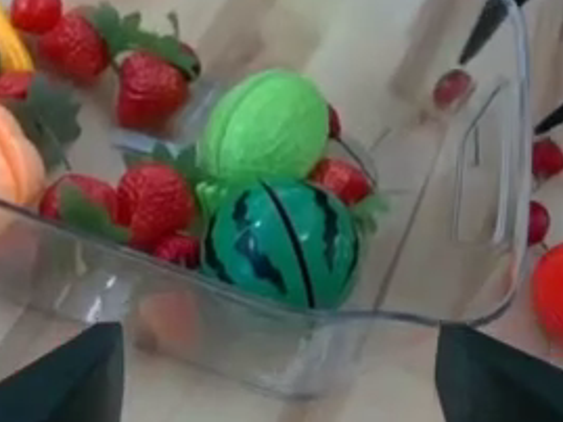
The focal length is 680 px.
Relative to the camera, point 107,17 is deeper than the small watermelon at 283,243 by 2.6 inches.
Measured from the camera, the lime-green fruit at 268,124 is 11.4 inches away.
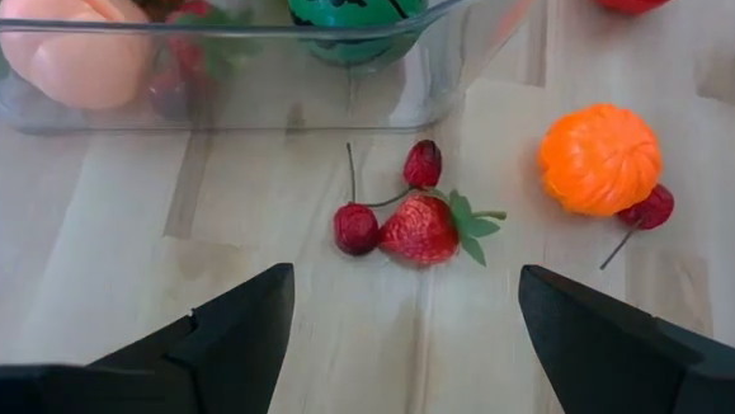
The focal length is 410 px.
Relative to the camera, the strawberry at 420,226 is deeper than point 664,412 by 4.3 inches.
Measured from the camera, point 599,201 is 7.0 inches away.
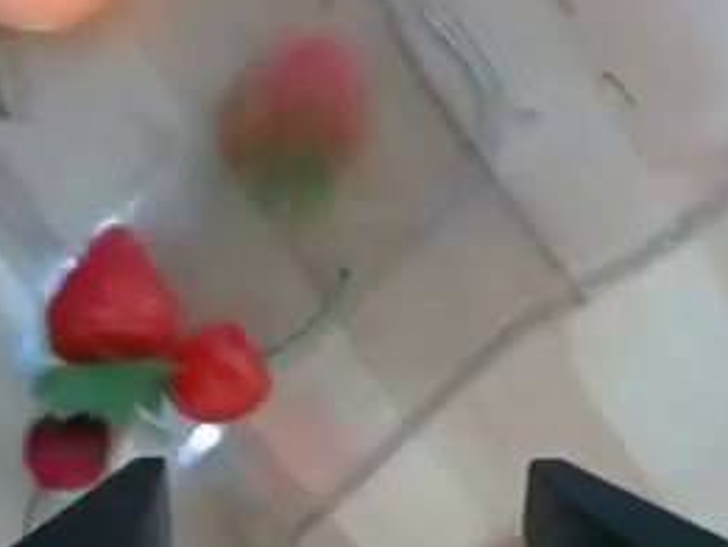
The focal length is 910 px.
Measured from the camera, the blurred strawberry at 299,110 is 9.3 inches away.
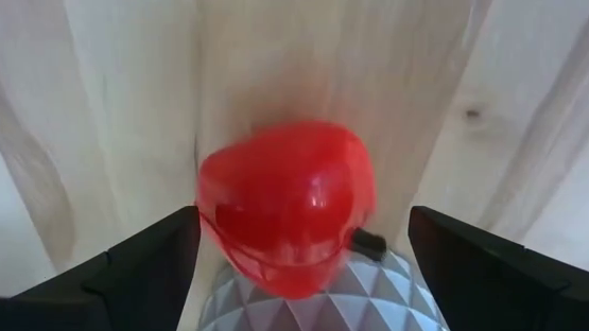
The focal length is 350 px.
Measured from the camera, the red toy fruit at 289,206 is 3.7 inches away.
